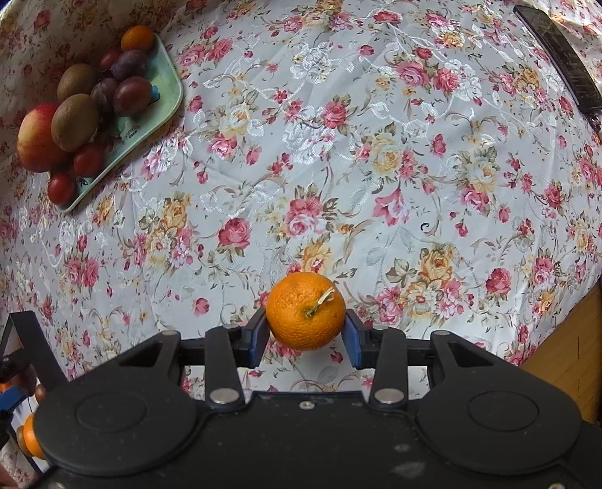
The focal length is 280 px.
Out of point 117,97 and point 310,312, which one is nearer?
point 310,312

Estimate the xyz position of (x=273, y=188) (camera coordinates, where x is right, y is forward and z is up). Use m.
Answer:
(-0.041, 0.321, 0.067)

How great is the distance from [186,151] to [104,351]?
0.332 m

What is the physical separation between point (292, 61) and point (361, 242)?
0.261 meters

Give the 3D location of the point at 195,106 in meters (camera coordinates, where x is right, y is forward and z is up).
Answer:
(-0.154, 0.325, 0.189)

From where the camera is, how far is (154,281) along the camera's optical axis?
1.077ft

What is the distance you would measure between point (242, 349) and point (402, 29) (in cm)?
46.6

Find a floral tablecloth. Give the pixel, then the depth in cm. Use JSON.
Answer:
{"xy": [339, 151], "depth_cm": 31.8}

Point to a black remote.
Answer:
(557,56)

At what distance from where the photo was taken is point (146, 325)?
1.075ft

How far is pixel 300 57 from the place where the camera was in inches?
12.68

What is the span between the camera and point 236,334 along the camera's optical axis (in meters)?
0.096

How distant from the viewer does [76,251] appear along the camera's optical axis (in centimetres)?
34.3

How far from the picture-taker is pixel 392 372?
67 millimetres

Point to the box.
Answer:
[34,346]

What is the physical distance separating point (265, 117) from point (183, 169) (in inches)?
4.92

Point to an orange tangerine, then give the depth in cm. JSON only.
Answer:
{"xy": [306, 316], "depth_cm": 11.8}

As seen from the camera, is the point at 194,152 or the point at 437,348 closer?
the point at 437,348

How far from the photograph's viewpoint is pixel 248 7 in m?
0.333

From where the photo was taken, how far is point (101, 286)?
336 mm
